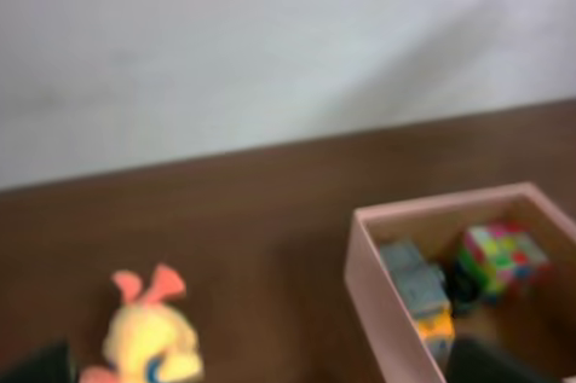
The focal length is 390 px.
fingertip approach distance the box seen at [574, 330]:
210 millimeters
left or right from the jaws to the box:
Right
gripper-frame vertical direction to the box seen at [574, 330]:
Down
